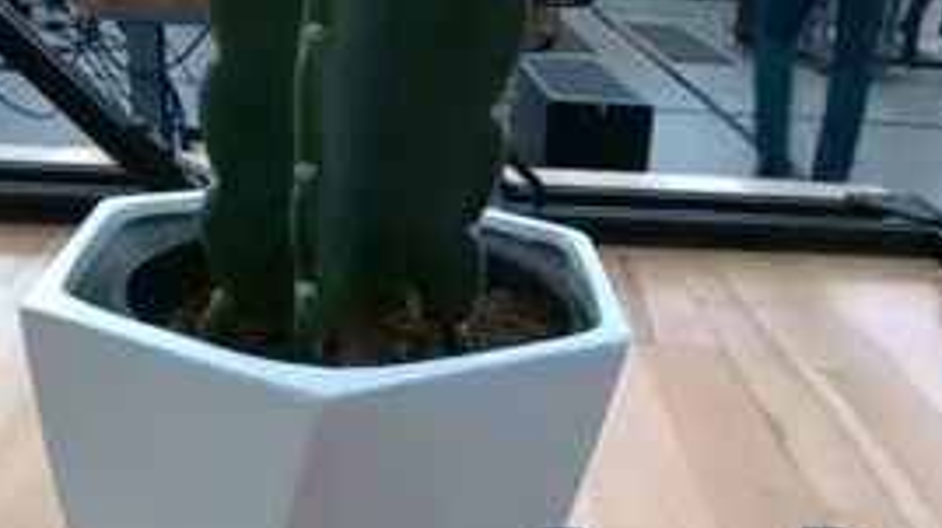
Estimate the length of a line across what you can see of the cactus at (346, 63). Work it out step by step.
Actual size ~ 6.3 cm
Opposite edges: (217, 62), (511, 65)
Size in the image = sqrt((511 - 217)**2 + (65 - 62)**2) = 294 px
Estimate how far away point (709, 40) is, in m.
5.335
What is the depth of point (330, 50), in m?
0.221
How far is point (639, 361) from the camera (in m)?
0.582
